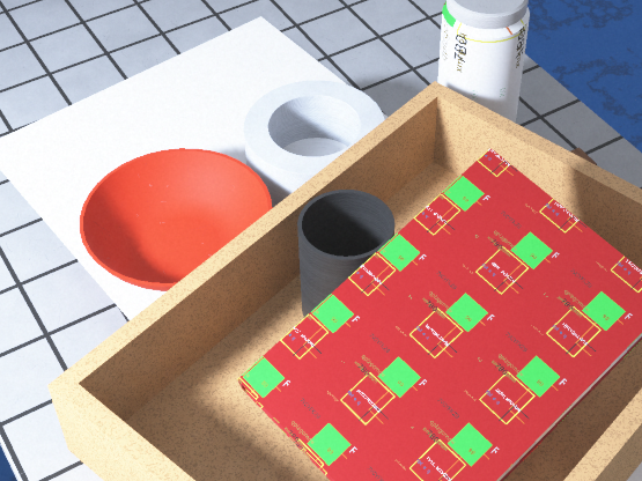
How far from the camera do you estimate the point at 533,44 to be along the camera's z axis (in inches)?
94.73

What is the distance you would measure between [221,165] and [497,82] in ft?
0.766

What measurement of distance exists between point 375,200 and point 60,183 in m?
0.300

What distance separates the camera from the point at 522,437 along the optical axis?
0.701 m

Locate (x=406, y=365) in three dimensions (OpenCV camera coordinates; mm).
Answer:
(54, 79, 729)

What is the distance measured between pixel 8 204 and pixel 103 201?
97 millimetres

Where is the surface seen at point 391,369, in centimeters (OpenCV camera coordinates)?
(4.5, 8.2, 73.0)

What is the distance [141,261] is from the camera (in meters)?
0.902

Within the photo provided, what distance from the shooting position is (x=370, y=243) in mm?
855

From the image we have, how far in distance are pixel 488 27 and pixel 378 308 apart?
0.883 ft

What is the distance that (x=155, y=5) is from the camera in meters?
1.142

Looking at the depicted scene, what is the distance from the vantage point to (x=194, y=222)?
3.053ft

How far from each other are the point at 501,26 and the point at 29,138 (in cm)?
42.0

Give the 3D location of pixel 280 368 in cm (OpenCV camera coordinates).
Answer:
(-2.6, 8.2, 73.8)

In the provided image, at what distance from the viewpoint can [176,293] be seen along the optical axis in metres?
0.788

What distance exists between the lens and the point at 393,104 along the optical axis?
103.2cm

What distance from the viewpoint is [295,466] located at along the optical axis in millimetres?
776
